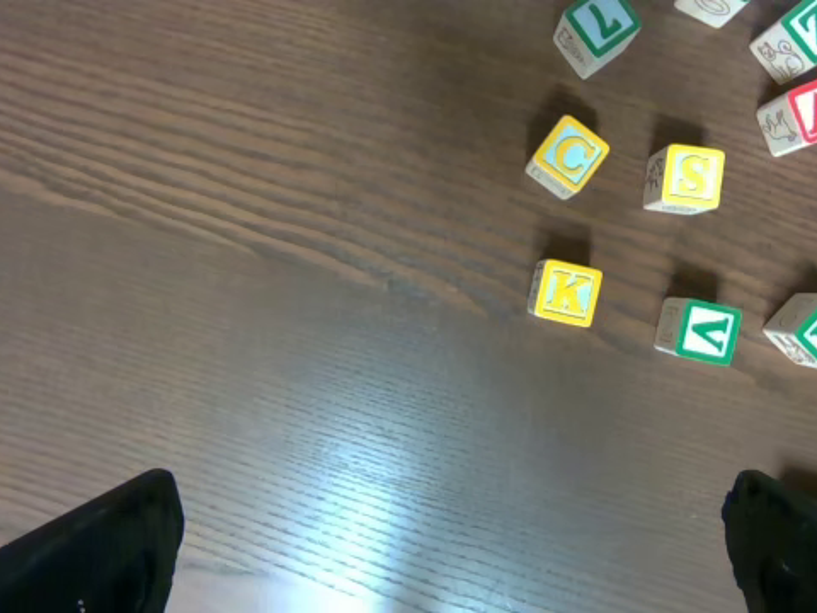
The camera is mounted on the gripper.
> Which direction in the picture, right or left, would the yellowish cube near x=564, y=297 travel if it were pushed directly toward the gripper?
left
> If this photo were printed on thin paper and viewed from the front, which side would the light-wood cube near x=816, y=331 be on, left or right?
right
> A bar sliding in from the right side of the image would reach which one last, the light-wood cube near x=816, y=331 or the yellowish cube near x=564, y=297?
the yellowish cube
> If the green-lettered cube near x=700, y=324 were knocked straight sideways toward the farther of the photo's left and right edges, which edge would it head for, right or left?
left
